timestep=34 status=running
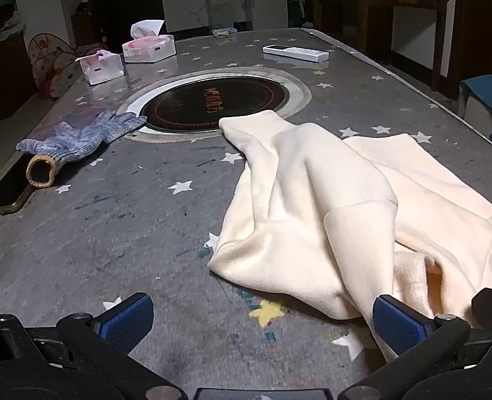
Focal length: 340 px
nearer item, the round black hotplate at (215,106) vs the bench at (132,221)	bench
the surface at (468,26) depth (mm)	1771
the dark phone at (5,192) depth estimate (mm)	354
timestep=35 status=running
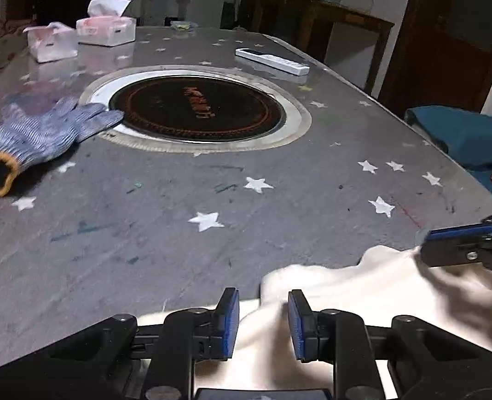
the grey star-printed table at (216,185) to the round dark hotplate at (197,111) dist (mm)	170
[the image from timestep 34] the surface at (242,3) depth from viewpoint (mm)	4208
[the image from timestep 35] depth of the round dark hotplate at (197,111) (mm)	425
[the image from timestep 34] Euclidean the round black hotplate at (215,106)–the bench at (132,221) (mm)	270
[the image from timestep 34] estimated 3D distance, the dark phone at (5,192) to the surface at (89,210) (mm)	153
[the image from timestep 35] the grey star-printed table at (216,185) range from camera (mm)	292
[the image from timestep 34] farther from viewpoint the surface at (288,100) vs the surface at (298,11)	surface at (298,11)
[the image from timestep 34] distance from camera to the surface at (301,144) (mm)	260
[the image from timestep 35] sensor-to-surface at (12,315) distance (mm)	158
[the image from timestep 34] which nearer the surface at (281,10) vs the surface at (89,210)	surface at (89,210)
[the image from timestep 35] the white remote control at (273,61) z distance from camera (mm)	636
